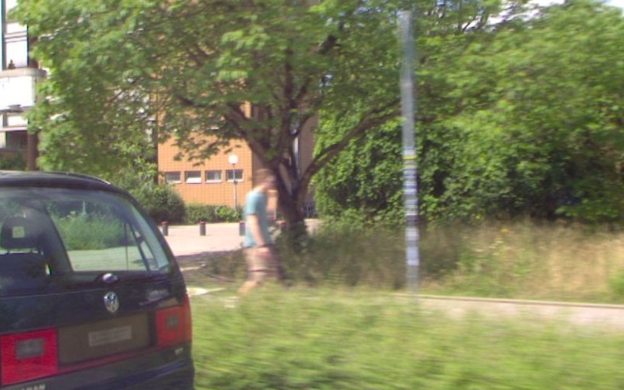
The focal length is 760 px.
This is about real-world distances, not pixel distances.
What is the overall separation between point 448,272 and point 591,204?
587cm

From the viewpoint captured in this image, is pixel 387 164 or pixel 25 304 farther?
pixel 387 164

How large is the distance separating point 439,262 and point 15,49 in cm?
5502

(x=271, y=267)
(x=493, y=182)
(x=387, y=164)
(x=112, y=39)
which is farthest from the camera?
(x=387, y=164)

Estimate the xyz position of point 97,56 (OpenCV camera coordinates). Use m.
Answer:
(-2.98, -1.85, 10.30)

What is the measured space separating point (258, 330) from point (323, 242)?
10.1 m

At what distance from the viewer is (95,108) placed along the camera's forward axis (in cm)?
1227

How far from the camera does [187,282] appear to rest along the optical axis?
3535 mm

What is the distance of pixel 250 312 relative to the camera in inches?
216

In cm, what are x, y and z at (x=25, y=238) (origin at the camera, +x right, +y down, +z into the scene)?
(-111, 16, 284)

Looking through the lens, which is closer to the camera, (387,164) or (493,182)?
(493,182)

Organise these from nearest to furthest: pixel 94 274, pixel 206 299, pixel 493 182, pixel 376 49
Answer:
pixel 206 299 → pixel 94 274 → pixel 376 49 → pixel 493 182

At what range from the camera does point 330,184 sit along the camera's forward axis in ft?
78.0

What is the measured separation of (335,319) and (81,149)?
29.2ft

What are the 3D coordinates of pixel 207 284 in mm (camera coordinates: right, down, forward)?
(-527, 432, 3743)

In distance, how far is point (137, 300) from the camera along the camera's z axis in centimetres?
319

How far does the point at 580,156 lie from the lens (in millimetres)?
17144

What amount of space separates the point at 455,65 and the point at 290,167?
4189mm

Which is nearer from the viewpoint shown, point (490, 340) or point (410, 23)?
point (490, 340)

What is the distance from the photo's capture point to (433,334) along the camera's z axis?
17.8 ft

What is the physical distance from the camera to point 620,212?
54.2ft

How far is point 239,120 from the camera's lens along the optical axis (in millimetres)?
15316

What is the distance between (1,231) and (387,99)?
16831 millimetres
